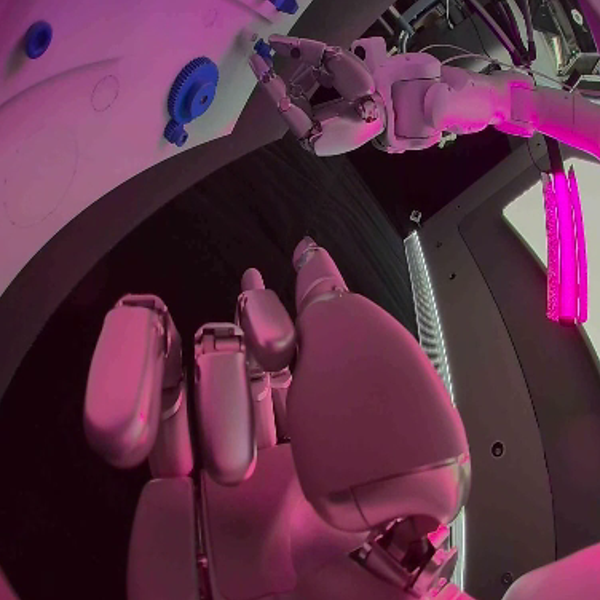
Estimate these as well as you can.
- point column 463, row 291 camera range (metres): 1.89
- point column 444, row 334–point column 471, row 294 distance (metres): 0.46
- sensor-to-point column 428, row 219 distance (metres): 2.92
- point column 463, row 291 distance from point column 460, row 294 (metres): 0.05
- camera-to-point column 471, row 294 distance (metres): 1.79
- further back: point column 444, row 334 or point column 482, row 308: point column 444, row 334
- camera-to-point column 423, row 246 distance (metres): 2.75
